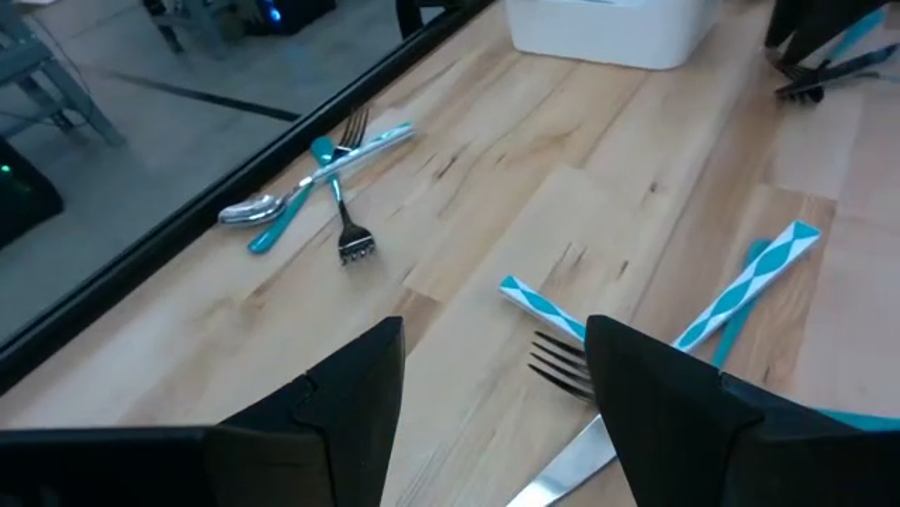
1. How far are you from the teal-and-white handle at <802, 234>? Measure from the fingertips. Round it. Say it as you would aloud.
Twenty-three centimetres.
